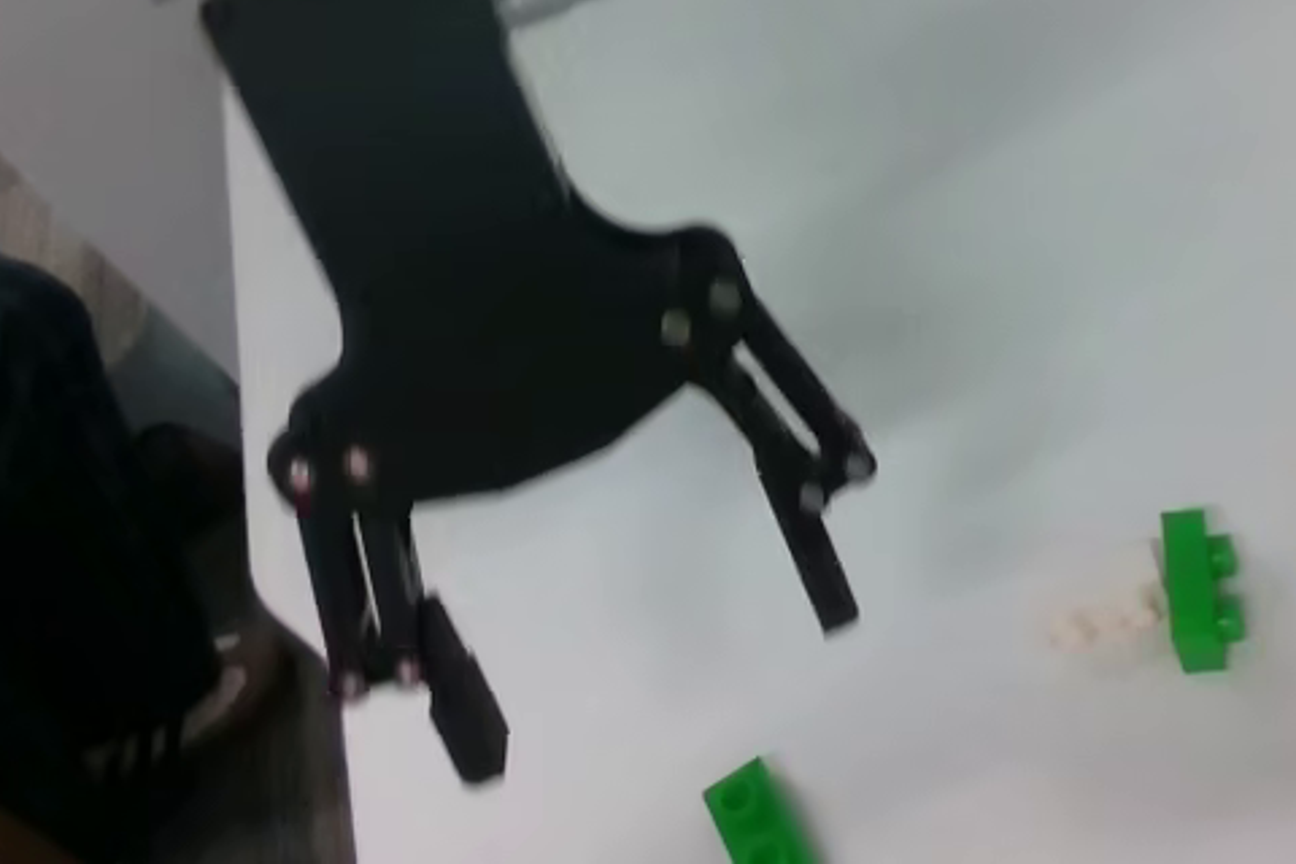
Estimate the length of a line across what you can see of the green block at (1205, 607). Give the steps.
Physical size ~ 3.3 cm
Edges: (1194, 512), (1213, 670)
Size in the image = sqrt((1213 - 1194)**2 + (670 - 512)**2) = 159 px
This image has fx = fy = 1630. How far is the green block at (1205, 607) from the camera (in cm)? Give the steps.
Distance from the camera = focal length * physical size / size in the image = 1630 * 3.3 / 159 = 33.8 cm
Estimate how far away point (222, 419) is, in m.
1.617
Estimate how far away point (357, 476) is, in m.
0.285
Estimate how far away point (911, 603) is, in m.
0.388
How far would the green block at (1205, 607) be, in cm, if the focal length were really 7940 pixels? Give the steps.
Distance from the camera = focal length * physical size / size in the image = 7940 * 3.3 / 159 = 164.8 cm
